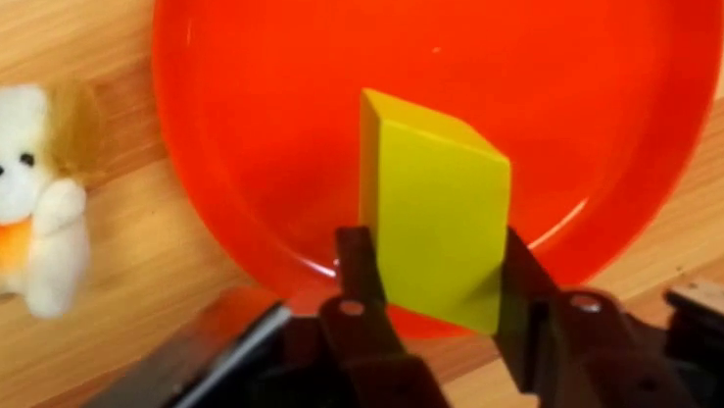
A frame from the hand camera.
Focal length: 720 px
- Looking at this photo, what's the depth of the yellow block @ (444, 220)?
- It's 15.7 centimetres away.
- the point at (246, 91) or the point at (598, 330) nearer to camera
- The point at (598, 330) is in front.
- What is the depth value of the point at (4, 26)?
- It's 20.5 centimetres away.
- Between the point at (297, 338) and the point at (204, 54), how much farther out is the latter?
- Roughly 8.5 centimetres farther from the camera.
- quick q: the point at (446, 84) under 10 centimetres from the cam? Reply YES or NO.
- NO.
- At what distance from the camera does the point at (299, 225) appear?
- Depth: 23.2 centimetres.
